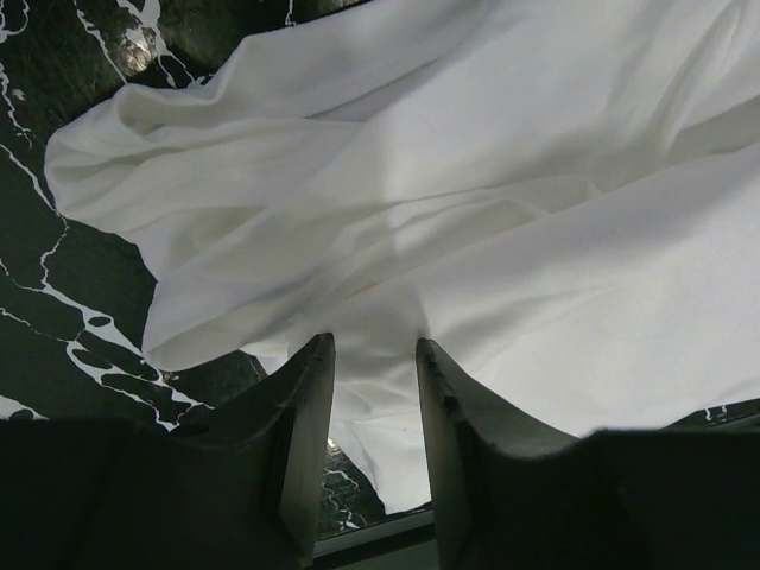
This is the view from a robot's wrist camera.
[request] Work out how far the gripper fingertips are from the white cloth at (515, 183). In inches, please. Number only.
[reply] 2.7
